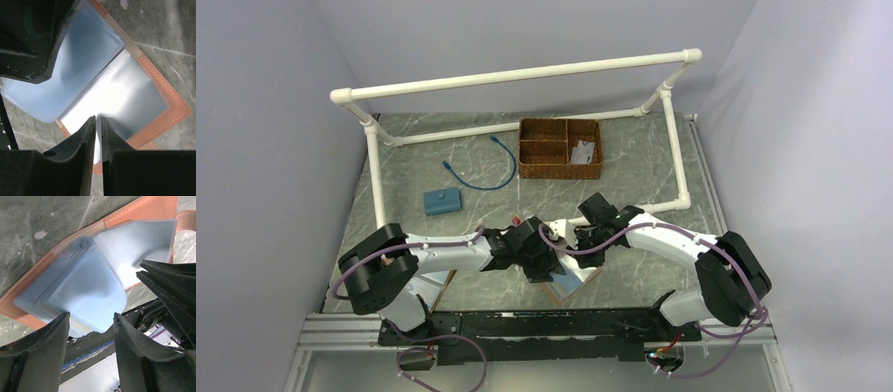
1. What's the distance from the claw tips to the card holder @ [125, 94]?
3.1cm
